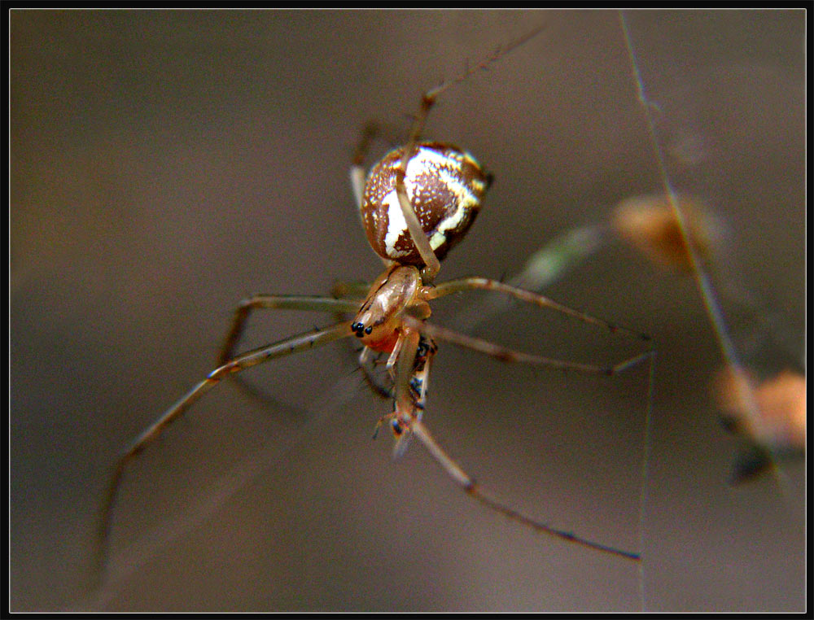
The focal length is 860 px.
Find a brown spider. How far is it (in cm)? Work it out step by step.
Location: (399, 299)
Opposite edges: (102, 568), (537, 31)
Span in pixels = sqrt((537 - 102)^2 + (568 - 31)^2) = 691 px
Physical span: about 1.7 cm
Depth = focal length * physical span / span in pixels = 860 * 1.7 / 691 = 2.1 cm
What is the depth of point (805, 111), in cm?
2.4
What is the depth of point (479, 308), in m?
0.030
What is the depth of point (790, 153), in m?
0.024
